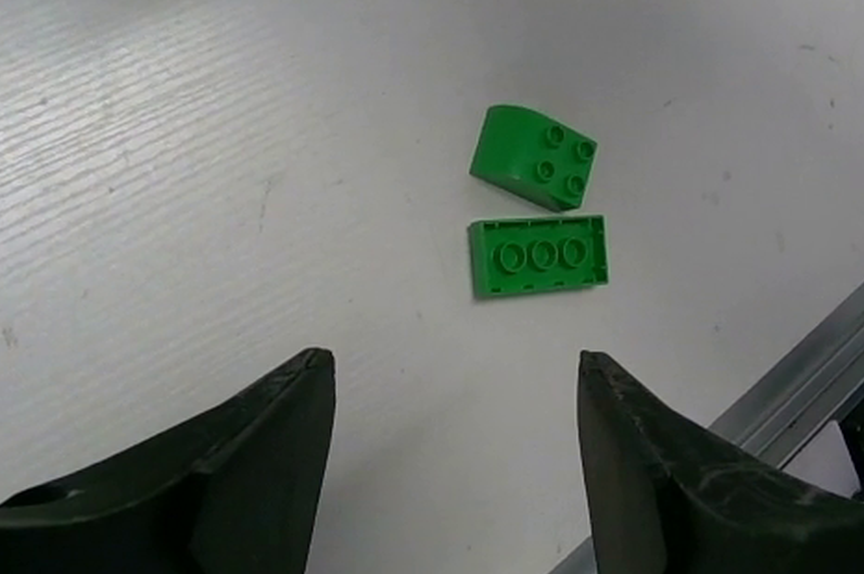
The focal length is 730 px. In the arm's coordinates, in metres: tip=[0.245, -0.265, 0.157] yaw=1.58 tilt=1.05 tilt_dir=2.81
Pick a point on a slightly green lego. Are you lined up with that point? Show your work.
Slightly green lego: pixel (533, 156)
Where the gripper would land if lowered vertically: (279, 355)
Gap right in the image ~ 0.098 m
Gap up in the image ~ 0.082 m
Image right, in the arm's axes = (cos(yaw), sin(yaw)) = (cos(1.58), sin(1.58)) = (-0.009, 1.000)
Image up, in the arm's axes = (-sin(yaw), cos(yaw)) = (-1.000, -0.009)
Move = gap right * image right + gap up * image up = 0.098 * (-0.009, 1.000) + 0.082 * (-1.000, -0.009) = (-0.083, 0.097) m
Target = tip + move = (0.245, -0.265) + (-0.083, 0.097) = (0.162, -0.168) m
Length of the move = sqrt((-0.083)**2 + 0.097**2) = 0.128 m
Lined up (within 0.02 m)? 0.128 >= 0.02, so no
